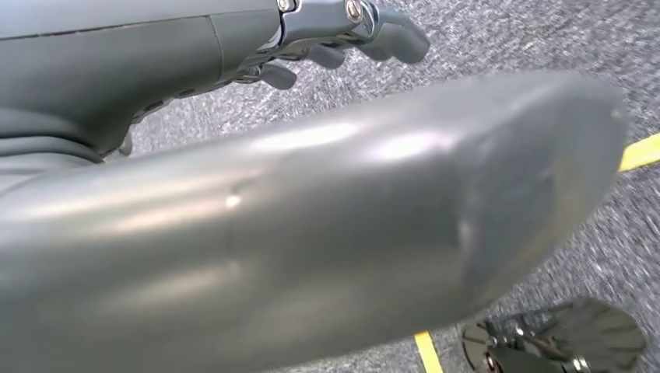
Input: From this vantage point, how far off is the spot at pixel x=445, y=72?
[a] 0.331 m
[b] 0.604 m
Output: [b] 0.604 m
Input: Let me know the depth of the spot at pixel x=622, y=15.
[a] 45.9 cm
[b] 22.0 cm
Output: [a] 45.9 cm
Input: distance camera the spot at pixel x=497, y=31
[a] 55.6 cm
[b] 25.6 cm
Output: [a] 55.6 cm
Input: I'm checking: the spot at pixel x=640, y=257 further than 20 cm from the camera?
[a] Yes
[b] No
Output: [a] Yes
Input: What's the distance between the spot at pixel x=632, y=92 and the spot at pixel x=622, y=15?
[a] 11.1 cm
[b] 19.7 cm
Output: [a] 11.1 cm
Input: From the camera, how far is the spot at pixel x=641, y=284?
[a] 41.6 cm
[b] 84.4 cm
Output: [a] 41.6 cm
